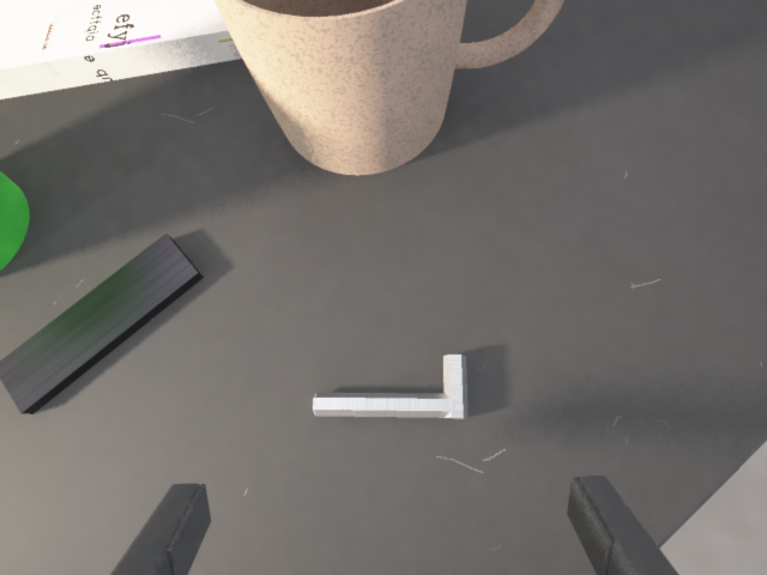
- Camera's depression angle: 72 deg
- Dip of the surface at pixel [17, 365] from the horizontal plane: 0 deg
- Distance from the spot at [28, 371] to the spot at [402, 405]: 0.148 m
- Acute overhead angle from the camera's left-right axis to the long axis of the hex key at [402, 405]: 1 deg
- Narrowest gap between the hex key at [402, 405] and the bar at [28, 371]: 0.070 m
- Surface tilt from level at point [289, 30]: 89 deg
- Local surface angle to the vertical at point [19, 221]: 8 deg
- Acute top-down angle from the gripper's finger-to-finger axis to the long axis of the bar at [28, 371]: 41 deg
